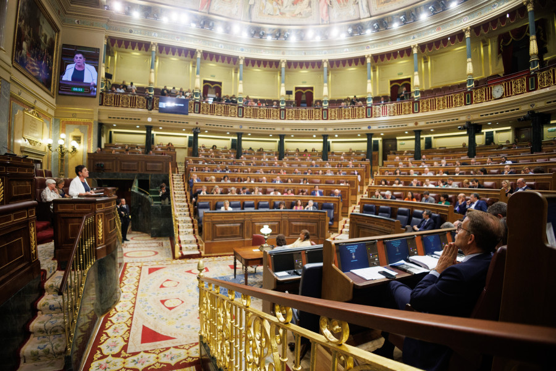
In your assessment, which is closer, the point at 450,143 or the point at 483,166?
the point at 483,166

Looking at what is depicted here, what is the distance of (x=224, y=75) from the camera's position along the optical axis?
722 inches

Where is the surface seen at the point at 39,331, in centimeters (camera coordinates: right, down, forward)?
(-256, 156, 292)

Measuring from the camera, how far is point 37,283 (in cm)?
321

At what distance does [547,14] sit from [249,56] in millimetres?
13868

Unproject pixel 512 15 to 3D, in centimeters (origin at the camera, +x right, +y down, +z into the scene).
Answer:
(983, -714, 1142)

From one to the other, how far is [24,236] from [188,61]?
678 inches

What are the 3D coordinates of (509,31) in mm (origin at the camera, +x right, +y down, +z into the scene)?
(10960, -7282, 12867)

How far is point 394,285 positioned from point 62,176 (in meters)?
13.0

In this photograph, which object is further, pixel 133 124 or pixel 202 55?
pixel 202 55

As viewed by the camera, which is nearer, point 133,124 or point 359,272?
point 359,272

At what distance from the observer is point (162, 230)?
934 cm

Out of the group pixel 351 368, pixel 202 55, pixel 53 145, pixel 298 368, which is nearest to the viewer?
pixel 351 368

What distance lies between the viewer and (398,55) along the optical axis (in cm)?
1518

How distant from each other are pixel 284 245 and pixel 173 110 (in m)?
11.8

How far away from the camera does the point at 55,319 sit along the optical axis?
304 cm

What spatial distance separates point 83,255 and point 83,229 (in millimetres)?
374

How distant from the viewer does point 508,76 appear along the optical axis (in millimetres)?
11305

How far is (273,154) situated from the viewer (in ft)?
57.0

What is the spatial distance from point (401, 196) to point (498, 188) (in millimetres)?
2261

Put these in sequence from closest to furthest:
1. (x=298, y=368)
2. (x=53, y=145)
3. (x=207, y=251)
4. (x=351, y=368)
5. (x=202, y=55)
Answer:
(x=351, y=368) < (x=298, y=368) < (x=207, y=251) < (x=53, y=145) < (x=202, y=55)

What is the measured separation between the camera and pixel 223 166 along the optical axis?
11.9 metres

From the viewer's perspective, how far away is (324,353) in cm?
192
